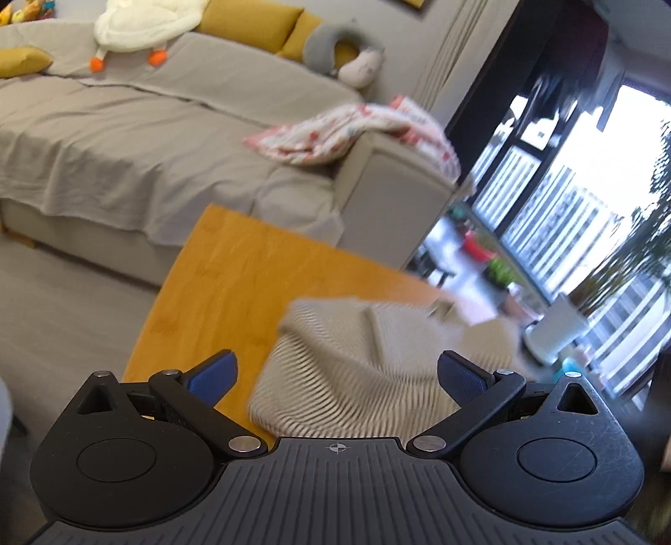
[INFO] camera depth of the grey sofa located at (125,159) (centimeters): 56
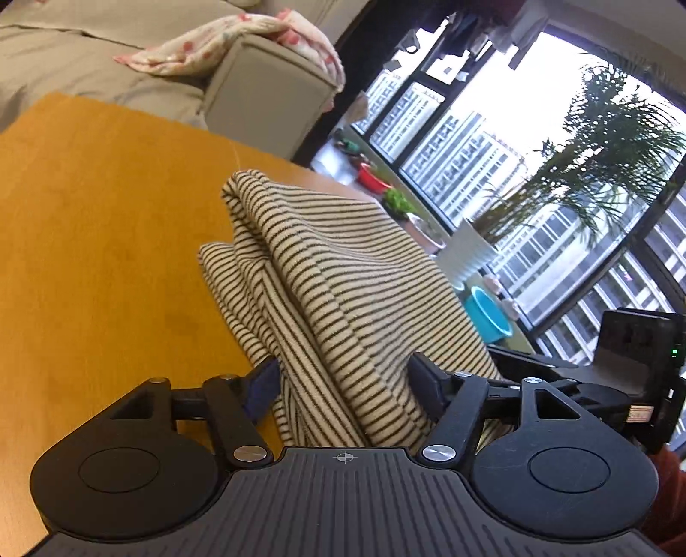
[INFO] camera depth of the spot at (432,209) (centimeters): 262
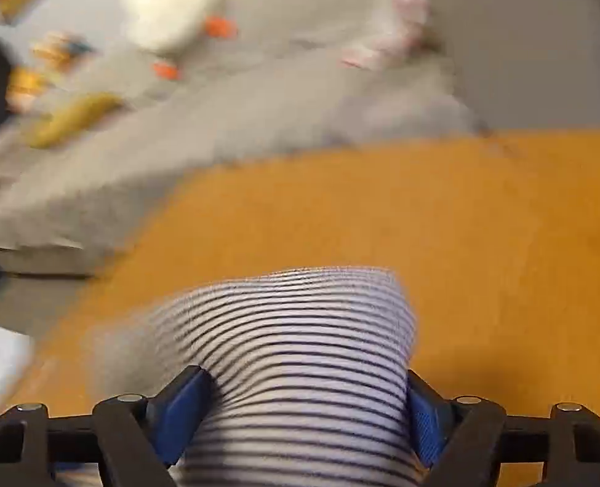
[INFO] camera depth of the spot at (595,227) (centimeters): 23
